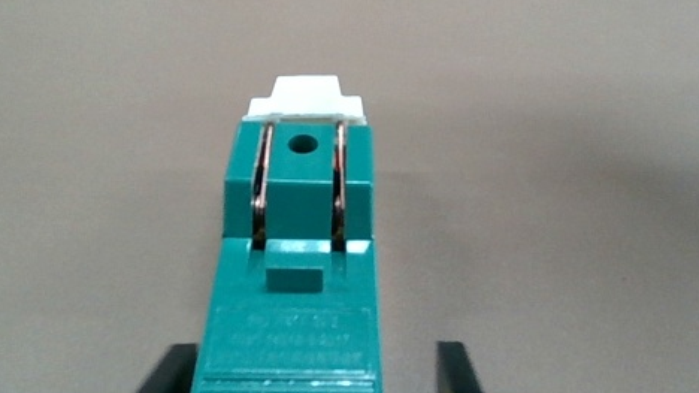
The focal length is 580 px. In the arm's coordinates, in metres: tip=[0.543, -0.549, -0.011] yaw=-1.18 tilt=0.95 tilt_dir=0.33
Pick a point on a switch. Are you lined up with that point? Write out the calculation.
Switch: at (296, 284)
Spot straight below the gripper: (317, 368)
Gap right in the picture ≈ -0.006 m
Gap up in the picture ≈ 0.004 m
Picture right, in the arm's axes = (cos(yaw), sin(yaw)) = (cos(-1.18), sin(-1.18)) = (0.381, -0.925)
Picture up, in the arm's axes = (-sin(yaw), cos(yaw)) = (0.925, 0.381)
Move = gap right × picture right + gap up × picture up = -0.006 × (0.381, -0.925) + 0.004 × (0.925, 0.381) = (0.001, 0.007) m
New position = tip + move = (0.543, -0.549) + (0.001, 0.007) = (0.544, -0.542) m
Distance to move = √(0.001² + 0.007²) = 0.007 m
Lined up (within 0.02 m)? 0.007 < 0.02, so yes
